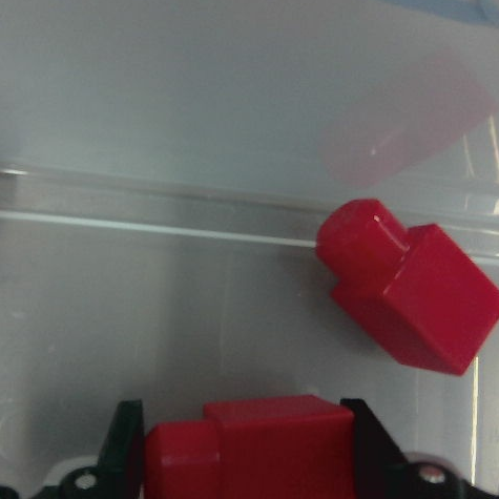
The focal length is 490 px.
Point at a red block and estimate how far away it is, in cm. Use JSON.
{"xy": [408, 286], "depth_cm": 14.6}
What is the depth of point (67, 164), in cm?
15.8
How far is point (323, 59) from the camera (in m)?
0.190
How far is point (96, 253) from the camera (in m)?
0.157
